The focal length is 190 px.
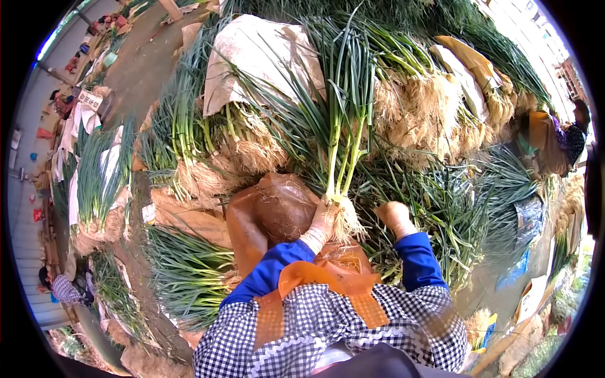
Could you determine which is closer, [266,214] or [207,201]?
[266,214]

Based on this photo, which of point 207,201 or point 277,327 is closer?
point 277,327

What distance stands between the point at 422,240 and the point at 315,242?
0.941 ft

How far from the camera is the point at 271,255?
454mm

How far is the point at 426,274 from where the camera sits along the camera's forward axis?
1.233 feet

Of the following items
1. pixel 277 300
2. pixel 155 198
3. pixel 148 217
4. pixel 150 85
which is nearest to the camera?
pixel 277 300

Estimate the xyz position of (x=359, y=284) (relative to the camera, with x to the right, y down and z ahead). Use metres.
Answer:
(0.104, 0.176, 0.328)

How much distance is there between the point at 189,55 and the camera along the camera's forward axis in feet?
1.874

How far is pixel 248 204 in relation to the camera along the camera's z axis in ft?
1.797

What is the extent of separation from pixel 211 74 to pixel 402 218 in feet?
2.415

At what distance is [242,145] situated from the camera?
1.629ft

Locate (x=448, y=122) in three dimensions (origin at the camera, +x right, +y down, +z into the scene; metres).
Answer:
(0.541, -0.262, 0.544)

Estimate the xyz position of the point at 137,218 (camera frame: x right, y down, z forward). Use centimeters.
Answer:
(-126.3, 20.1, 103.5)

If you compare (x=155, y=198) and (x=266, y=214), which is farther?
(x=155, y=198)

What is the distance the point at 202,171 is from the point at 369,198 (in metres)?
0.616

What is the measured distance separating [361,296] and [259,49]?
70.8 cm

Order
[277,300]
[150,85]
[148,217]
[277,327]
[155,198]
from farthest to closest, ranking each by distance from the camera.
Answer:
[150,85], [148,217], [155,198], [277,300], [277,327]

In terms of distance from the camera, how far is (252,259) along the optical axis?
53.3cm

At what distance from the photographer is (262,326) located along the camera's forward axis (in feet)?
0.739

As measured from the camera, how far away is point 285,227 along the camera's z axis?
51.3 cm

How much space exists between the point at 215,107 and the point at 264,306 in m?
0.543

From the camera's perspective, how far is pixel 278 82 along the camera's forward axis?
0.515m

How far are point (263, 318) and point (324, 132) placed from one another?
1.602ft
